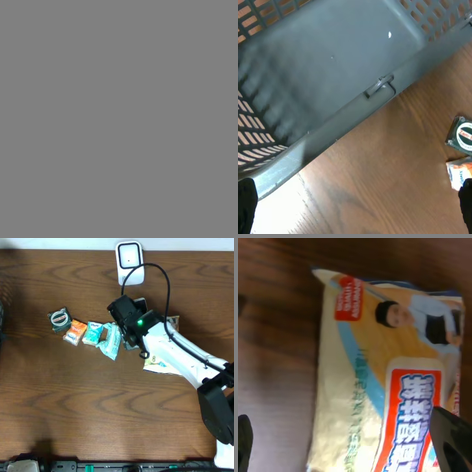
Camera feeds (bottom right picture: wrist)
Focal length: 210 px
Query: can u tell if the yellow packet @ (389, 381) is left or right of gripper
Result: I'd say right.
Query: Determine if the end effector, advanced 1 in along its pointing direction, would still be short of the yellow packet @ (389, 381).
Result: Yes
